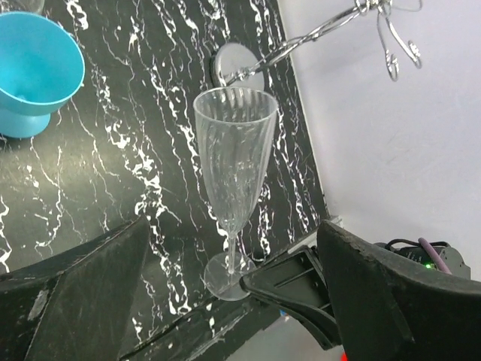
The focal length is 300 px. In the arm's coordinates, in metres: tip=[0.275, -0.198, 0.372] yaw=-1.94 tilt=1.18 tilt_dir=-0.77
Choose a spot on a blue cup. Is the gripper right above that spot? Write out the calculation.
Blue cup: at (42, 65)
Spot straight below the gripper: (60, 222)
Gap right in the image ≈ -0.055 m
Gap up in the image ≈ 0.171 m
Image right, in the arm's axes = (cos(yaw), sin(yaw)) = (cos(-1.94), sin(-1.94)) = (-0.361, -0.933)
Image up, in the arm's axes = (-sin(yaw), cos(yaw)) = (0.933, -0.361)
Move = gap right × image right + gap up × image up = -0.055 × (-0.361, -0.933) + 0.171 × (0.933, -0.361) = (0.179, -0.010) m
Target = tip + move = (0.275, -0.198) + (0.179, -0.010) = (0.454, -0.208) m
Length of the move = √(0.179² + (-0.010)²) = 0.179 m
Lined up (within 0.02 m)? 0.179 ≥ 0.02, so no
